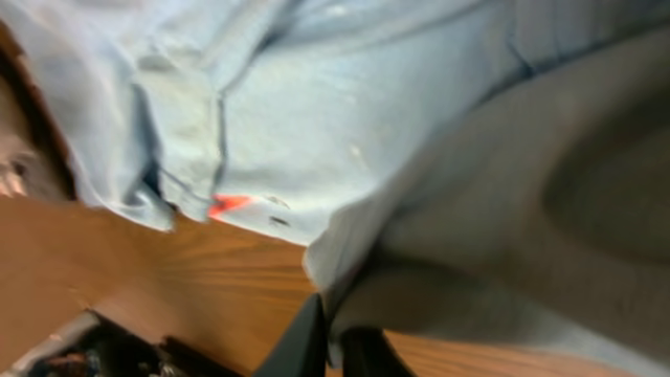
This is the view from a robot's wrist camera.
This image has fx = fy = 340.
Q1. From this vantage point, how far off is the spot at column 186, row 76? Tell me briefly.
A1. The spot at column 186, row 76 appears at a camera distance of 7.2 in.

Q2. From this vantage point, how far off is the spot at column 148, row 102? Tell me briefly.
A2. The spot at column 148, row 102 appears at a camera distance of 8.3 in.

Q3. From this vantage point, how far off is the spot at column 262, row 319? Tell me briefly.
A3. The spot at column 262, row 319 appears at a camera distance of 11.5 in.

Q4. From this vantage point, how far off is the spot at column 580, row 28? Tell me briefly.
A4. The spot at column 580, row 28 appears at a camera distance of 3.7 in.

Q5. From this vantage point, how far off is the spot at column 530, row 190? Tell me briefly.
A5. The spot at column 530, row 190 appears at a camera distance of 4.6 in.

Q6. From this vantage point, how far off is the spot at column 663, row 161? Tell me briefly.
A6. The spot at column 663, row 161 appears at a camera distance of 3.9 in.

